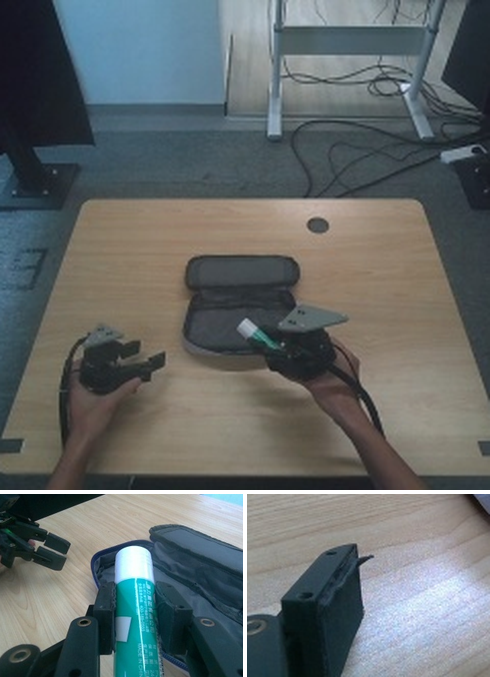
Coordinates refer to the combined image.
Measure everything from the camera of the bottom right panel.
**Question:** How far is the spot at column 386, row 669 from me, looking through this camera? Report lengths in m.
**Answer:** approximately 0.112 m

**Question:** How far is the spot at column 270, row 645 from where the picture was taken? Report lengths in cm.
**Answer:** approximately 6.8 cm

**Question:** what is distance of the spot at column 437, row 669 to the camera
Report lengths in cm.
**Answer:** approximately 11.3 cm

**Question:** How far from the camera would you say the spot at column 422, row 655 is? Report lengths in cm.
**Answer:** approximately 11.5 cm

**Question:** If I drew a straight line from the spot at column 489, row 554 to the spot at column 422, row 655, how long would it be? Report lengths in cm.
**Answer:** approximately 6.0 cm

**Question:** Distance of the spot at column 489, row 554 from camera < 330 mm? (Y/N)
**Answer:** Y

